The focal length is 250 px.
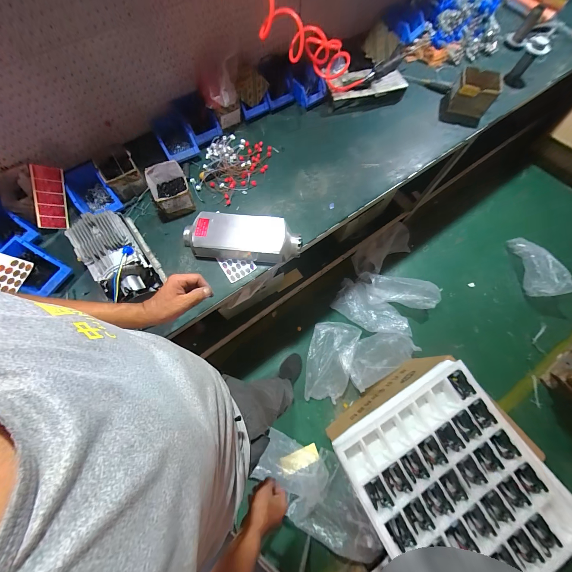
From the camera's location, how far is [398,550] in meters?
0.687

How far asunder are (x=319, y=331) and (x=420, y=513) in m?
0.808

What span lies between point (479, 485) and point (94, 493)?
1.040 m

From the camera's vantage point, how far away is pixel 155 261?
74.9 cm

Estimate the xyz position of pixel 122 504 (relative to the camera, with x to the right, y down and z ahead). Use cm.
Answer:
(-10.1, 13.5, 15.3)

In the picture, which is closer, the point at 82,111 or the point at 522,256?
the point at 82,111

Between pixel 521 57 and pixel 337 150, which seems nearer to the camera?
pixel 337 150

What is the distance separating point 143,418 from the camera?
0.668 feet

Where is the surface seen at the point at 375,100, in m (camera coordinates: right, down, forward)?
(0.376, -0.783, 1.043)

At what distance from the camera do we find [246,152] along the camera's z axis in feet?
3.167

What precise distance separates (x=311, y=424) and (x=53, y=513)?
134.1cm

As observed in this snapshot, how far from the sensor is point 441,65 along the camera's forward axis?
3.852 feet

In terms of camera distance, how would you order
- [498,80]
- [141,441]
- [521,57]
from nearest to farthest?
[141,441] < [498,80] < [521,57]

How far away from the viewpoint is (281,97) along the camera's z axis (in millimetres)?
1022

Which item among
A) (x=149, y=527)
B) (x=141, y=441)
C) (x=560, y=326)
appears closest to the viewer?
(x=149, y=527)

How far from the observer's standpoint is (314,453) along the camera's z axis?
4.027 feet

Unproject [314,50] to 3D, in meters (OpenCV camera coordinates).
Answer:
(0.098, -0.813, 0.852)

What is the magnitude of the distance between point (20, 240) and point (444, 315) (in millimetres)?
1985

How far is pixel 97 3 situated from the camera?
0.663 metres

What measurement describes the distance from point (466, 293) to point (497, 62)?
117.0cm

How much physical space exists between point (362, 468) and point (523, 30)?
2.028 m

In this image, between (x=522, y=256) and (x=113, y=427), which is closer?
(x=113, y=427)

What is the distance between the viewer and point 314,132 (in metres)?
0.996
